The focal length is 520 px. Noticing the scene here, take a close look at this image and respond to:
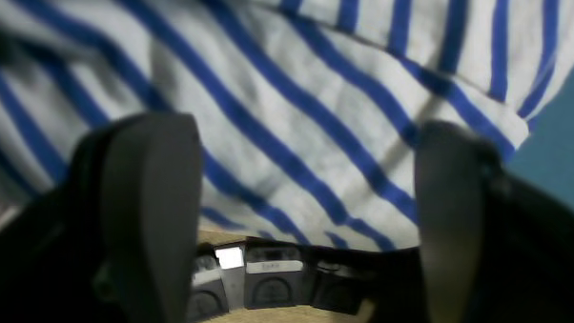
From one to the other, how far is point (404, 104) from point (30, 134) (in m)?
0.101

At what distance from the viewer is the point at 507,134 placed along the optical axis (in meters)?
0.160

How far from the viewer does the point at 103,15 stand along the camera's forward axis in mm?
133

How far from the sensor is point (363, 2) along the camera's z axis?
14.5cm

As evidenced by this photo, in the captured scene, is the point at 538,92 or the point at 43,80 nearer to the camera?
the point at 43,80

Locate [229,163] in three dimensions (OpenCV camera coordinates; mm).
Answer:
(-16, 1, 147)

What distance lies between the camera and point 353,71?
0.483ft

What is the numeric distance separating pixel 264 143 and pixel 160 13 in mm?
43

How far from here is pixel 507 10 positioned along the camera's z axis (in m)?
0.158

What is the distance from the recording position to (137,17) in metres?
0.135

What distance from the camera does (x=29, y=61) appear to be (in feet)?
0.441

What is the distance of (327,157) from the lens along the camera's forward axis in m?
0.152

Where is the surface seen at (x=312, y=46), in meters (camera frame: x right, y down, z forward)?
(0.007, -0.031, 0.144)

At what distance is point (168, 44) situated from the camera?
0.138m

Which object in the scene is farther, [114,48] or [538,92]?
[538,92]

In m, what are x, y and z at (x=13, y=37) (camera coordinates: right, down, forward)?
(-0.067, -0.030, 0.132)

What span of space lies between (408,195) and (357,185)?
1.7cm

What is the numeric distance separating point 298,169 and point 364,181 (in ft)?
0.068

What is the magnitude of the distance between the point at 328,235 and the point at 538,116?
8.9 cm

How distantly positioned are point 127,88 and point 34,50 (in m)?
0.024
